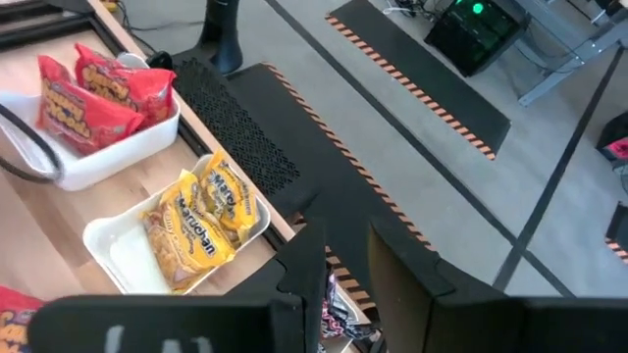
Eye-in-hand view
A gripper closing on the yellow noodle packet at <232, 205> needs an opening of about 5.9cm.
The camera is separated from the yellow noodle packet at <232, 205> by 42.9cm.
